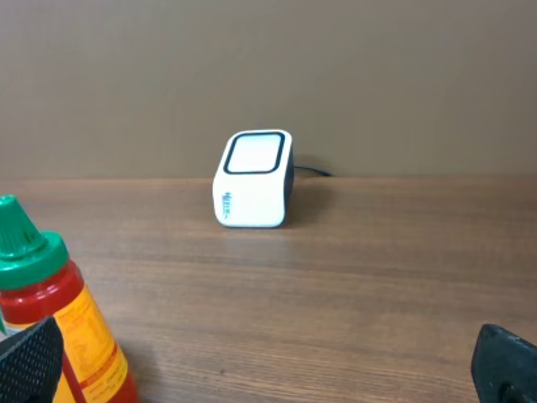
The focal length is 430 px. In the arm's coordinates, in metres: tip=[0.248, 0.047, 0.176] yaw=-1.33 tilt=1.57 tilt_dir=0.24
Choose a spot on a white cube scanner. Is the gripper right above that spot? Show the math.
White cube scanner: pixel (255, 173)
Going straight down, the gripper lands: below the image
Offset right in the image: about -0.032 m
Offset up in the image: about 0.405 m
Image right, in the arm's axes = (cos(yaw), sin(yaw)) = (cos(-1.33), sin(-1.33)) = (0.238, -0.971)
Image up, in the arm's axes = (-sin(yaw), cos(yaw)) = (0.971, 0.238)
Move = offset right * image right + offset up * image up = -0.032 * (0.238, -0.971) + 0.405 * (0.971, 0.238) = (0.386, 0.127) m
Target = tip + move = (0.248, 0.047) + (0.386, 0.127) = (0.634, 0.174) m
Length of the move = sqrt(0.386^2 + 0.127^2) = 0.406 m
Lined up (within 0.02 m)? 0.406 >= 0.02, so no
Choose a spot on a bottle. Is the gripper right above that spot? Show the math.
Bottle: pixel (33, 273)
Going straight down, the gripper lands: below the image
Offset right in the image: about -0.126 m
Offset up in the image: about 0.105 m
Image right, in the arm's axes = (cos(yaw), sin(yaw)) = (cos(-1.33), sin(-1.33)) = (0.238, -0.971)
Image up, in the arm's axes = (-sin(yaw), cos(yaw)) = (0.971, 0.238)
Move = offset right * image right + offset up * image up = -0.126 * (0.238, -0.971) + 0.105 * (0.971, 0.238) = (0.072, 0.147) m
Target = tip + move = (0.248, 0.047) + (0.072, 0.147) = (0.320, 0.194) m
Length of the move = sqrt(0.072^2 + 0.147^2) = 0.164 m
Lined up (within 0.02 m)? 0.164 >= 0.02, so no
